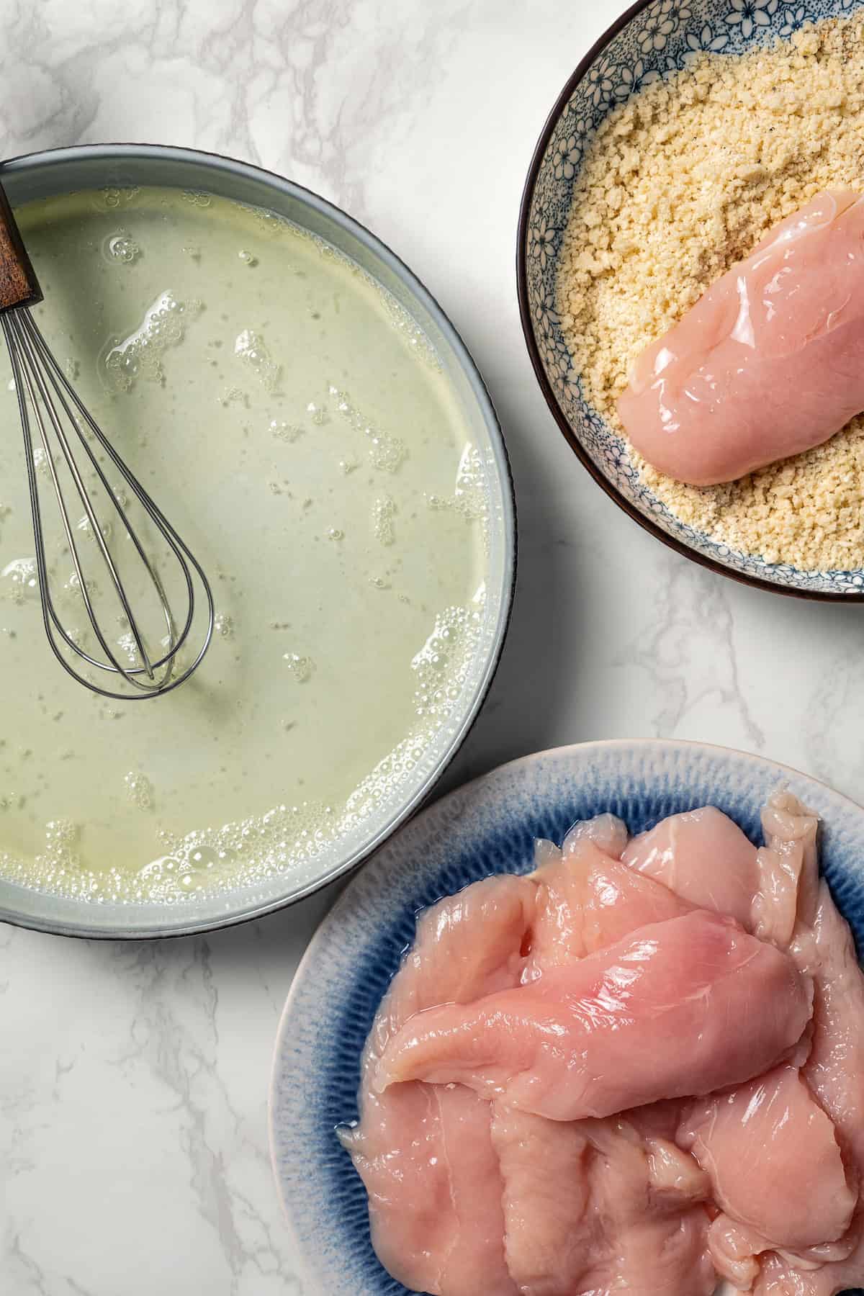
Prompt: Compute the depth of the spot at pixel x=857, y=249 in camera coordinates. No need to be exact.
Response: 441 millimetres.

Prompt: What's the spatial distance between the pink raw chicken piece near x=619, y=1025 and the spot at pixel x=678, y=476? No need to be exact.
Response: 178 millimetres.

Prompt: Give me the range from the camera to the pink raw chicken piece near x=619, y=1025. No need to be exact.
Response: 447 millimetres.

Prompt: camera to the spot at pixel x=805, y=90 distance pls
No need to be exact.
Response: 454 millimetres.

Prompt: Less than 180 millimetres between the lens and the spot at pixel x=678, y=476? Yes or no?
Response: No.

